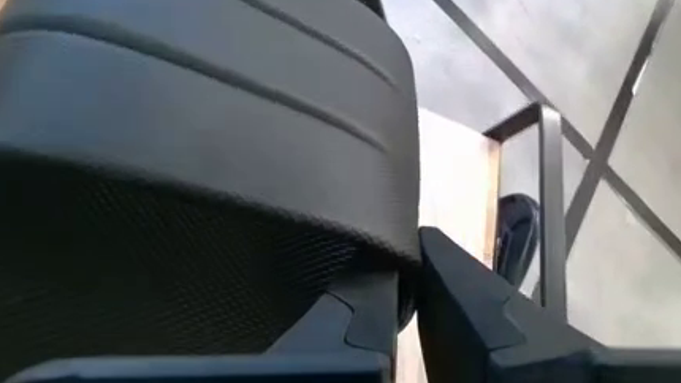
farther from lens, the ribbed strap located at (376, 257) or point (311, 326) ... the ribbed strap located at (376, 257)
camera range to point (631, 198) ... 6.0 feet
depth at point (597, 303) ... 5.2 feet
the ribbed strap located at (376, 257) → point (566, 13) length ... 7.5 feet
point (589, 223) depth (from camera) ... 5.6 feet
